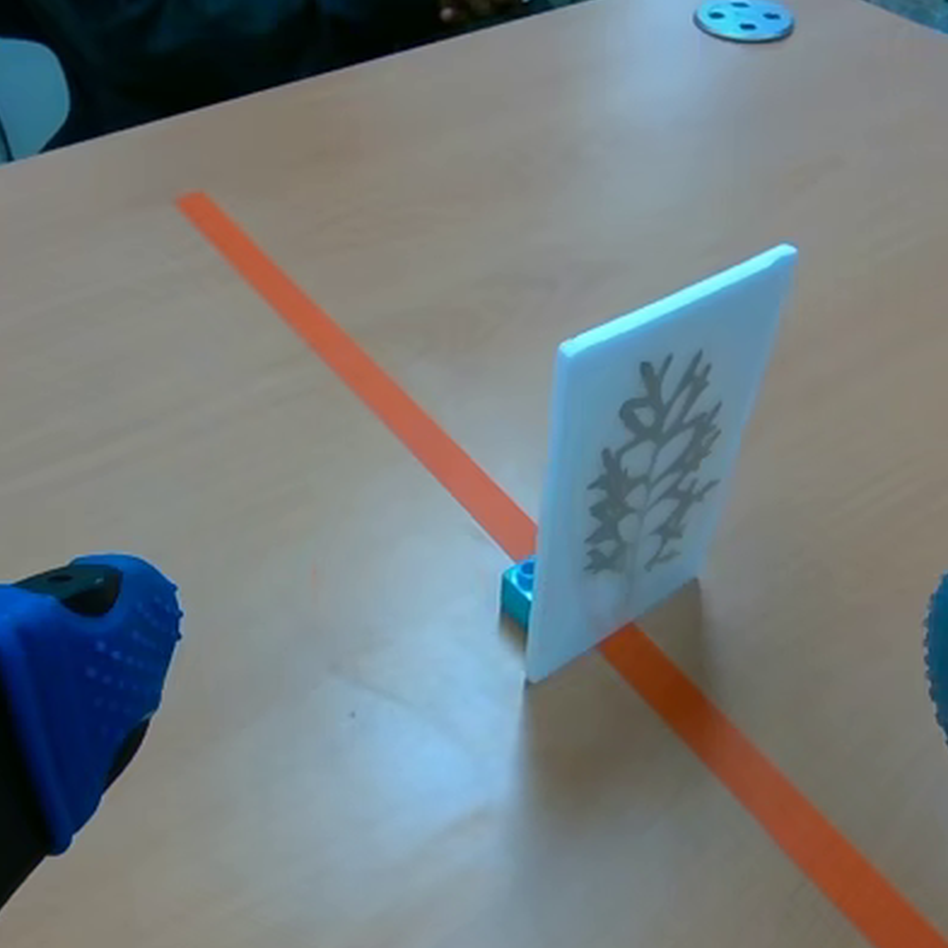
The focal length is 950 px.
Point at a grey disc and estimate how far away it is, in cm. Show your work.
Pixel: (736, 18)
Opposite edges: (695, 20), (792, 20)
Apparent size = 792 − 695 = 97 px
True size ≈ 7.3 cm
Depth = focal length × true size ÷ apparent size = 950 × 7.3 ÷ 97 = 71.5 cm
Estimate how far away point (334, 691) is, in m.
0.341
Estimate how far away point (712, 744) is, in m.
0.331
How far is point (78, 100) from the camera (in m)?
0.945
